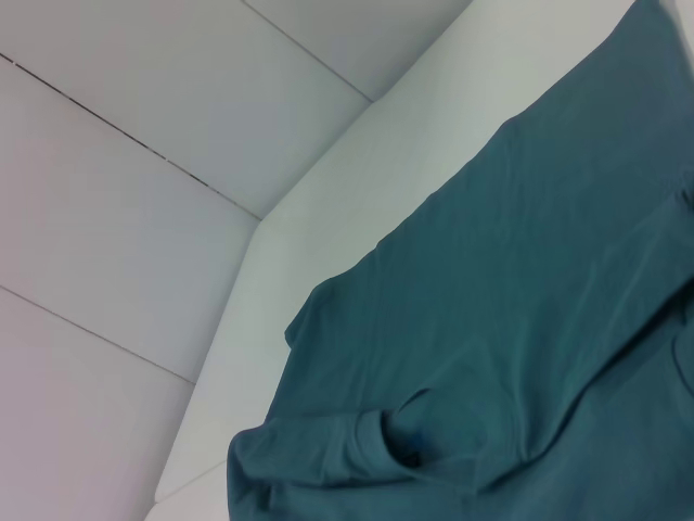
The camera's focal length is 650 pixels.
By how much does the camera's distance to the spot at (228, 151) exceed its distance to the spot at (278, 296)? Something like 10.2 inches.
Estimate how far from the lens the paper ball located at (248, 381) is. I can't see the paper ball here.
